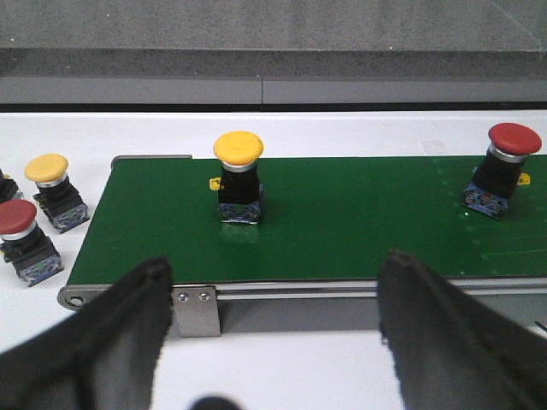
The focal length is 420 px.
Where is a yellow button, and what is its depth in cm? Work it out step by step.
Pixel: (236, 149)
Endpoints: (214, 148), (262, 148)
Span in the image = 262 − 214 = 48 px
True span ≈ 3.7 cm
Distance = focal length × true span / span in the image = 420 × 3.7 / 48 = 32.4 cm
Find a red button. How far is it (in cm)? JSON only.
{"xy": [514, 138], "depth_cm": 33.6}
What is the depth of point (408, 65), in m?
0.57
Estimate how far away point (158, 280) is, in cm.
9.9
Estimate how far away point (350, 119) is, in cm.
60.2
